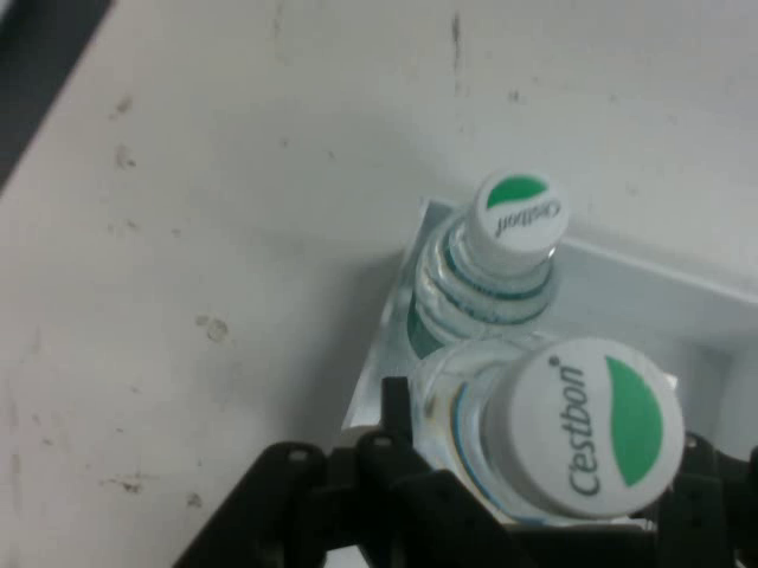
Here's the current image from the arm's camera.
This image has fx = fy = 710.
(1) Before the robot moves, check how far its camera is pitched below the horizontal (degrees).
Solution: 73°
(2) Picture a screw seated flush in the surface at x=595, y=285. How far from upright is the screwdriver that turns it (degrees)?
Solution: 86°
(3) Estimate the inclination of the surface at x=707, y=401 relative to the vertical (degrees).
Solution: 85°
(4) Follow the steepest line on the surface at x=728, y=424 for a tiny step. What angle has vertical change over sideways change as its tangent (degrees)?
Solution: 89°
